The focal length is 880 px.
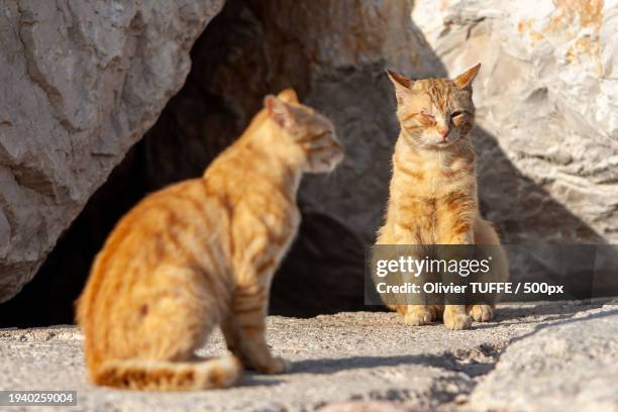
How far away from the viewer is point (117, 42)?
4.58 m

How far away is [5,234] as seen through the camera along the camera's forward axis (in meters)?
4.34

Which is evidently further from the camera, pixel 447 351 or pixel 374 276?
pixel 374 276

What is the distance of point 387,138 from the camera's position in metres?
5.84

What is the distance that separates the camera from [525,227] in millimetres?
5594

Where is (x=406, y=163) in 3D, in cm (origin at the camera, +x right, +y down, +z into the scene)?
(52, -23, 467)

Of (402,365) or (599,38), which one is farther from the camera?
(599,38)

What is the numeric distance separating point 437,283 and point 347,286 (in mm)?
1812

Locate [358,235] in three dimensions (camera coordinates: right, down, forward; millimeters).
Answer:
(343, 204, 6066)

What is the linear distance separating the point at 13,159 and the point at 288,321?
168 centimetres

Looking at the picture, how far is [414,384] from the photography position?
3002 mm

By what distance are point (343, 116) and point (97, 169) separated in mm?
1835

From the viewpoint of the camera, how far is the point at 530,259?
18.4 feet

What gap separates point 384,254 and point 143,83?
64.2 inches

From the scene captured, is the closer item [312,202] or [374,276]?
[374,276]

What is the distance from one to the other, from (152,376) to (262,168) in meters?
0.79

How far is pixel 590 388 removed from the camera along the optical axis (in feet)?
8.91

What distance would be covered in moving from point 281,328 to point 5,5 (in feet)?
6.78

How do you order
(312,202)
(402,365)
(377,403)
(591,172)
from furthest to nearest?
(312,202), (591,172), (402,365), (377,403)

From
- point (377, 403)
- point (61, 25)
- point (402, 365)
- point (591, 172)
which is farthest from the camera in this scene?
point (591, 172)

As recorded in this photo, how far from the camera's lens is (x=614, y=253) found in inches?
211

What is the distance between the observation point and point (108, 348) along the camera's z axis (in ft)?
8.98

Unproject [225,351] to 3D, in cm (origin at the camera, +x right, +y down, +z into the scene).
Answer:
(-35, 61, 367)
